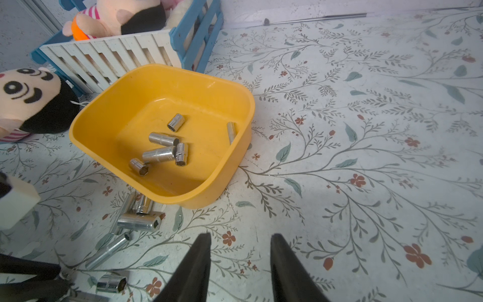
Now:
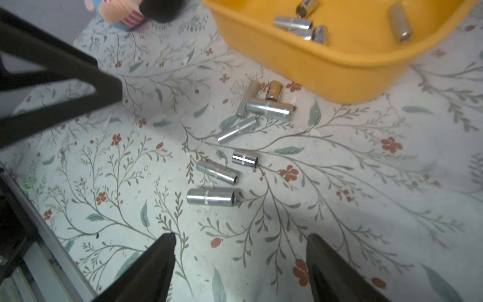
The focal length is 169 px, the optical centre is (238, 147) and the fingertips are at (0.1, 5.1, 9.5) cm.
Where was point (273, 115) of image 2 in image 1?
[141, 229]
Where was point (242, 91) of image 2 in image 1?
[122, 203]
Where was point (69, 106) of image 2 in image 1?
out of view
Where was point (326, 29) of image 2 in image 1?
[185, 144]
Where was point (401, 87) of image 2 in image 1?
[235, 186]
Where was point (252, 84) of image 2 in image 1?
[131, 195]
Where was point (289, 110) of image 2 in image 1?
[153, 221]
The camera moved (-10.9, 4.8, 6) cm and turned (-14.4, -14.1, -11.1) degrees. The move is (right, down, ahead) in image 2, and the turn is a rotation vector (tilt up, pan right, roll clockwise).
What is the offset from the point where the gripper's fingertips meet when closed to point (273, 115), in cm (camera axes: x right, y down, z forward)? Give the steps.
Same point in image 1: (141, 229)
Lens distortion: small
With the camera's turn undone = (141, 229) rotated by (14.4, 14.1, 11.1) degrees = (187, 163)
Shift in x = 187 - 273 = -86 px
Pixels from centre = 187 - 238 = -51 px
Depth = (focal length · move right - pixels from centre · move ahead) / shift = (169 · (-10.9) - (-51) · 6) / (-86) = (-1842.1 - (-306)) / (-86) = -1536.1 / (-86) = 17.9 cm
Right of the camera ≈ 3.7 cm
Down from the camera ≈ -3.2 cm
Offset = (right, down, depth) - fingertips = (3.7, -3.2, 17.9) - (0.1, 5.1, 9.5) = (3.6, -8.3, 8.4) cm
Is that point where the fingertips would close? no
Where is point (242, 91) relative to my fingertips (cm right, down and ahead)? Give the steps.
Same point in image 1: (122, 203)
Lens distortion: small
With the camera's turn undone = (122, 203) rotated by (14.4, 14.1, 11.1) degrees = (174, 139)
Shift in x = 174 - 242 = -68 px
Pixels from centre = 174 - 238 = -64 px
Depth = (focal length · move right - pixels from centre · move ahead) / shift = (169 · (-10.9) - (-64) · 6) / (-68) = (-1842.1 - (-384)) / (-68) = -1458.1 / (-68) = 21.4 cm
Right of the camera ≈ 0.5 cm
Down from the camera ≈ -6.7 cm
Offset = (right, down, depth) - fingertips = (0.5, -6.7, 21.4) - (0.1, 5.1, 9.5) = (0.4, -11.8, 11.9) cm
Is that point where the fingertips would close? no
